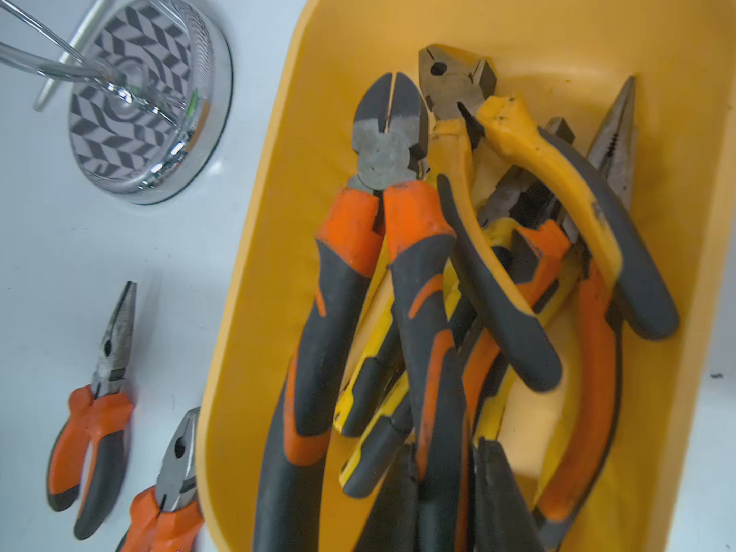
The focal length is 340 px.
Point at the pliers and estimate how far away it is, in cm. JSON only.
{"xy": [101, 408], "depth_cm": 23.2}
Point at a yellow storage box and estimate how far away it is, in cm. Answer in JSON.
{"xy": [576, 14], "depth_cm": 14.6}
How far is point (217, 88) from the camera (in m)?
0.249
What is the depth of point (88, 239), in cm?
29.0
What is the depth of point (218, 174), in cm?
25.8
